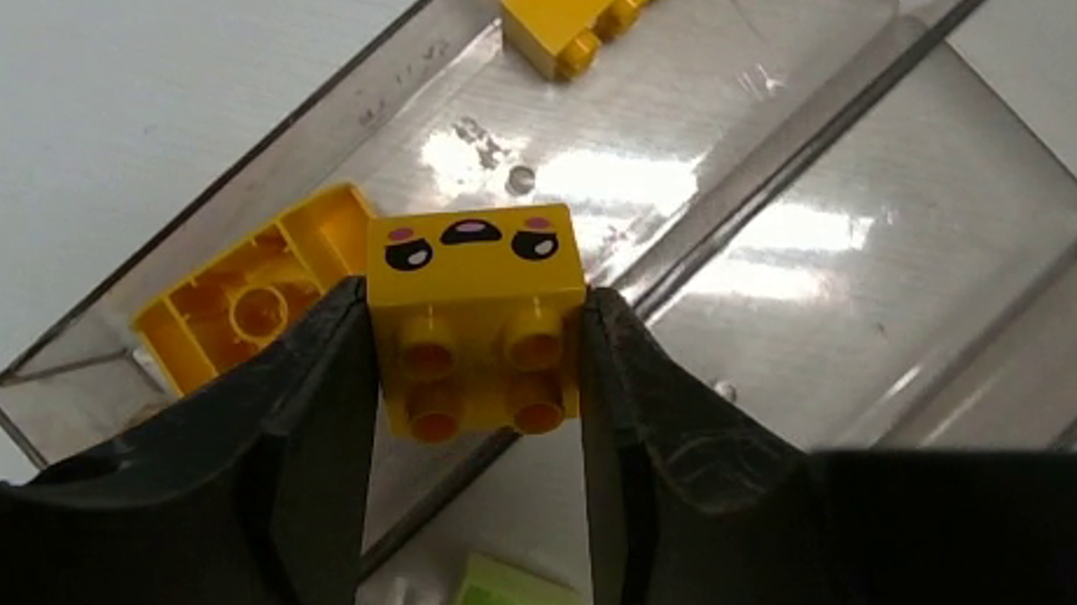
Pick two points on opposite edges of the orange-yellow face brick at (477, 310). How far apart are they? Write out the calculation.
Physical span ≈ 3.6 cm
Edges: (470, 210), (486, 429)
Span in pixels = sqrt((486 - 470)^2 + (429 - 210)^2) = 220 px
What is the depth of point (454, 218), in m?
0.154
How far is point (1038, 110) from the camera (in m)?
0.246
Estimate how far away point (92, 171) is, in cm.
24.9
